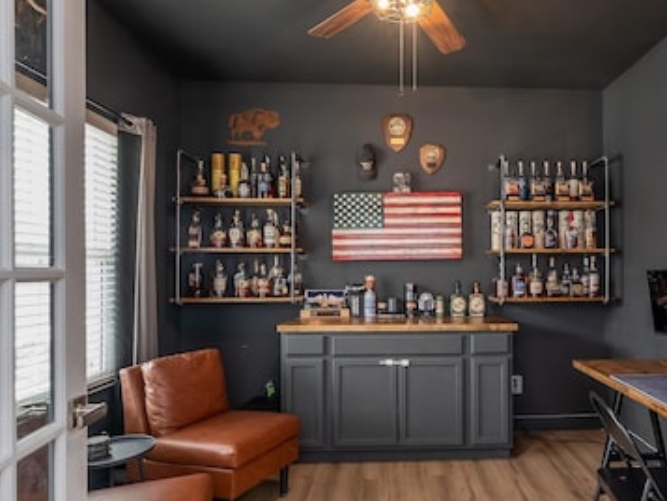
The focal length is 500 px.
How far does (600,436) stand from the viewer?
3498 mm

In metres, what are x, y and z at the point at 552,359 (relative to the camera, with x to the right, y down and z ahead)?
(1.77, 0.89, 3.75)

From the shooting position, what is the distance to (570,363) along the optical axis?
3729 millimetres

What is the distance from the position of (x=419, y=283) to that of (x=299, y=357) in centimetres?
115

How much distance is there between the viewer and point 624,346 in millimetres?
3348

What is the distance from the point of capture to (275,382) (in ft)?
13.1

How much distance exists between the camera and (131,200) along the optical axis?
333 centimetres

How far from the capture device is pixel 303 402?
133 inches

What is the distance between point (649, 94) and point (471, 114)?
1.30 meters

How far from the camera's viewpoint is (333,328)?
11.0ft

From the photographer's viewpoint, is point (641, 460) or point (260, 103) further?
point (260, 103)

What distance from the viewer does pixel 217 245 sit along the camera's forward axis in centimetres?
394

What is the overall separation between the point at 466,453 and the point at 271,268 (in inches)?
79.1

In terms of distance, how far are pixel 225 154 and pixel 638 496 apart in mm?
3502

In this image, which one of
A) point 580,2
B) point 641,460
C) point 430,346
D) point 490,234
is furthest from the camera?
point 490,234

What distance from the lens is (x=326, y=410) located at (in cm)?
335

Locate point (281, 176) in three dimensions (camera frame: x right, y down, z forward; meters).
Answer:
(-0.36, -0.55, 3.96)

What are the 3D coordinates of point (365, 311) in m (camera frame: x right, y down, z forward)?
(0.27, 0.47, 3.80)

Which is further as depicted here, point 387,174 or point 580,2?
point 387,174

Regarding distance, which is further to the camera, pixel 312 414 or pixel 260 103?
pixel 260 103

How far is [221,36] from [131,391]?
2160 millimetres

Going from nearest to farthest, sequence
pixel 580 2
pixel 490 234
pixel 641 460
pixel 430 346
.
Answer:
1. pixel 641 460
2. pixel 580 2
3. pixel 430 346
4. pixel 490 234

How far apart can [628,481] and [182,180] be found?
3.51m
